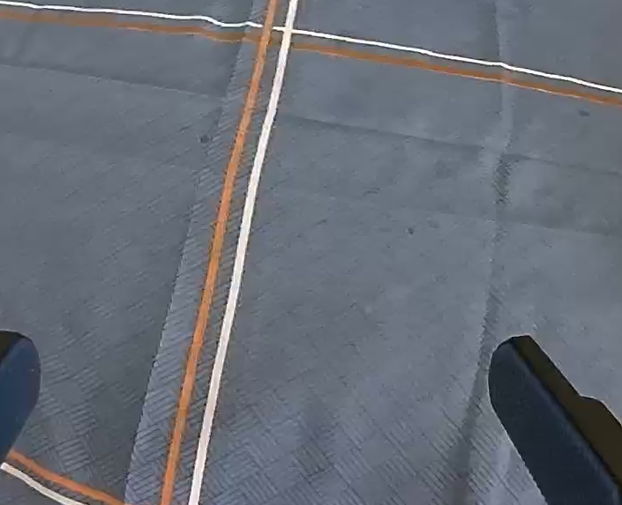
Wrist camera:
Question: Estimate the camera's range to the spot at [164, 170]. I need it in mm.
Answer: 211 mm.

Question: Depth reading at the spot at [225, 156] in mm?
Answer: 213 mm.

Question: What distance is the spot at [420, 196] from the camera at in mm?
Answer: 210 mm.

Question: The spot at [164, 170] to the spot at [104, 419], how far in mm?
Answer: 101 mm.

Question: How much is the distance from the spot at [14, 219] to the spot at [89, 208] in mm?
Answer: 35 mm.

